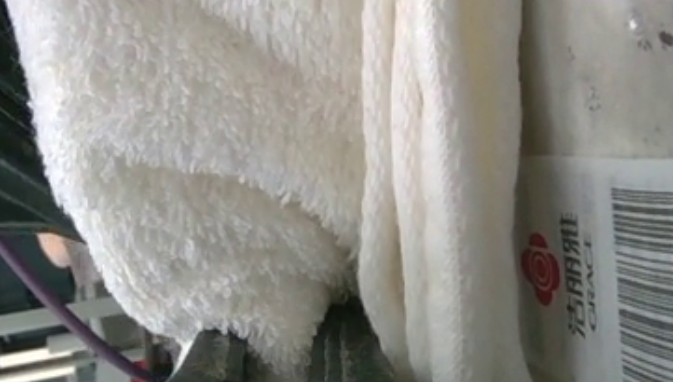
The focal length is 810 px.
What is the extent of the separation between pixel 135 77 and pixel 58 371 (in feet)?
8.749

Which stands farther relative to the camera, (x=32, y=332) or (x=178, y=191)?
(x=32, y=332)

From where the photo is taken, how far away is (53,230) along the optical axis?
0.161 meters

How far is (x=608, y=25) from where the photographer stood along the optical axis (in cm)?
8.7

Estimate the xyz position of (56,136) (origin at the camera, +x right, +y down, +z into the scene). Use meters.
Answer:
(-0.041, -0.008, 0.119)

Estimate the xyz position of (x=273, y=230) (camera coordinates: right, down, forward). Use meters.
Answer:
(-0.010, 0.006, 0.121)

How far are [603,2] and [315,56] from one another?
0.043 m

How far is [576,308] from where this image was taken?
10.1 centimetres

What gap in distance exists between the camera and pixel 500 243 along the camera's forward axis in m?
0.103

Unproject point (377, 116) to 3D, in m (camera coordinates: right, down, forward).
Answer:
(0.006, -0.010, 0.114)

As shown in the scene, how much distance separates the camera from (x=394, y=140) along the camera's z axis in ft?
0.367

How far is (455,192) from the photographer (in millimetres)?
100

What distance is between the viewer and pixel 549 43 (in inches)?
3.86

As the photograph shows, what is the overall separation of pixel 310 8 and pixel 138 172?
3.4 cm

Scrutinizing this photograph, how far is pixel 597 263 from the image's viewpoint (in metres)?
0.095

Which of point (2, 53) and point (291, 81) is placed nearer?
point (291, 81)

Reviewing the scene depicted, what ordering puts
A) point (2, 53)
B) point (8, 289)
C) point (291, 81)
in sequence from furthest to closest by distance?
point (8, 289), point (2, 53), point (291, 81)

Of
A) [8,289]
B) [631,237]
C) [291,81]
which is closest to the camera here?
[631,237]

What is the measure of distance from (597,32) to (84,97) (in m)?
0.071

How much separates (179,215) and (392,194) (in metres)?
0.032

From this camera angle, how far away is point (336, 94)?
11.7cm

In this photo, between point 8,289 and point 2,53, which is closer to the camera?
point 2,53

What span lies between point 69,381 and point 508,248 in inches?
106.76
